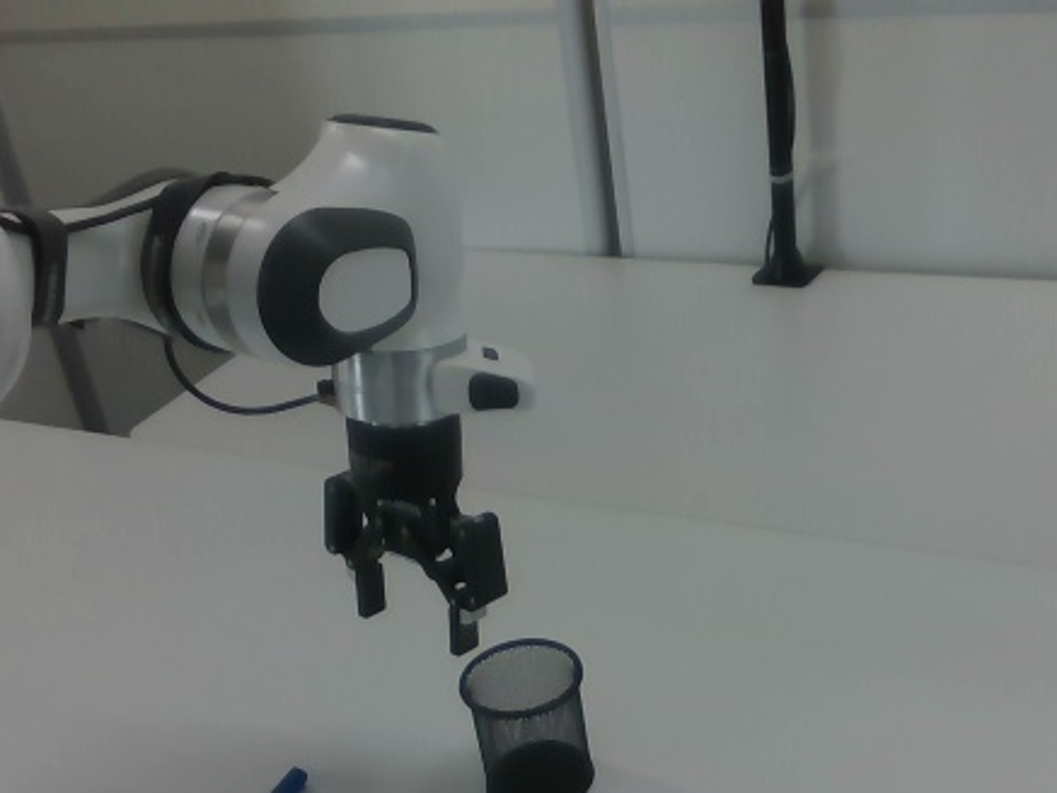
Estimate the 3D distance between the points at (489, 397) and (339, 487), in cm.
14.7
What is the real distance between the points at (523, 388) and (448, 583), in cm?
14.1
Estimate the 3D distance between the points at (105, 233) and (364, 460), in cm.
20.9
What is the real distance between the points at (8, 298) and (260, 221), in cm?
18.2
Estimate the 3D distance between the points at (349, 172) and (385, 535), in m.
0.259
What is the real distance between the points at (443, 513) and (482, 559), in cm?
4.1
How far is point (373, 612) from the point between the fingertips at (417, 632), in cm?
4.3
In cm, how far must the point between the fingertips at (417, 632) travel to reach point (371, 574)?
5.4
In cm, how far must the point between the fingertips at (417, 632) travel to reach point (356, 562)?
6.5
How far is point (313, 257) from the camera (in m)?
0.799
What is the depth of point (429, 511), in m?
0.959
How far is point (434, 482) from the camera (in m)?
0.947
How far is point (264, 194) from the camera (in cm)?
82.6
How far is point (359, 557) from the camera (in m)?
1.023
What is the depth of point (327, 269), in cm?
80.4
